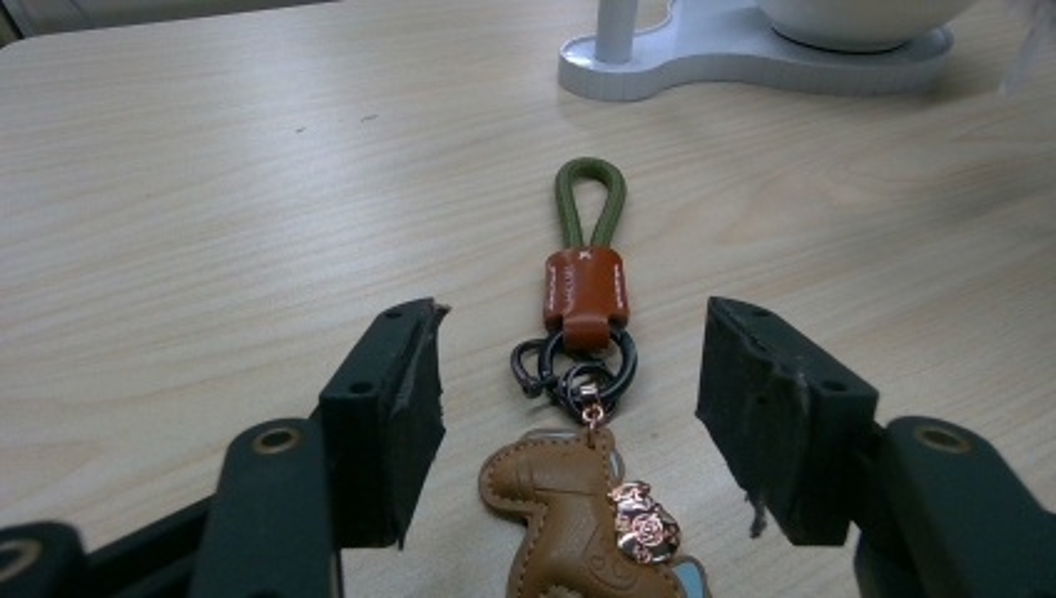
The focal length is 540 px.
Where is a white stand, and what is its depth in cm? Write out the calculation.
Location: (716, 43)
Endpoints: (561, 51), (947, 51)
Apparent size = 947 − 561 = 386 px
True size ≈ 22.3 cm
Depth = focal length × true size ÷ apparent size = 540 × 22.3 ÷ 386 = 31.2 cm
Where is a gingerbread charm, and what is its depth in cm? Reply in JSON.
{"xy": [598, 544], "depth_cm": 11.5}
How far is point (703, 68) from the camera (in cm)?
29.7
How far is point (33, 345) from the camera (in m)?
0.157
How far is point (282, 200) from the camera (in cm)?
21.4
